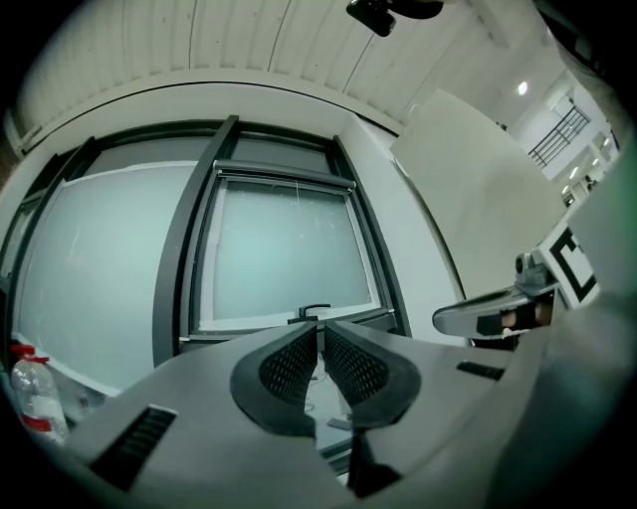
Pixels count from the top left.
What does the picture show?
It is a fisheye view over a grey gripper with black textured pads, facing dark-framed windows with pale, frosted-looking panes.
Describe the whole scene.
A wide fisheye view shows dark-framed windows with pale panes set in a white wall beneath a light, panelled ceiling. A grey gripper with black textured pads fills the lower part, and a clear plastic bottle with a red cap stands at the left. On the right are a black-and-white square marker and, farther back, a dark railing and bright lights.
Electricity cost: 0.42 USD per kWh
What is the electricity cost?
The electricity cost is 0.42 USD per kWh.
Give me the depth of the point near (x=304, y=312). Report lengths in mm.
548
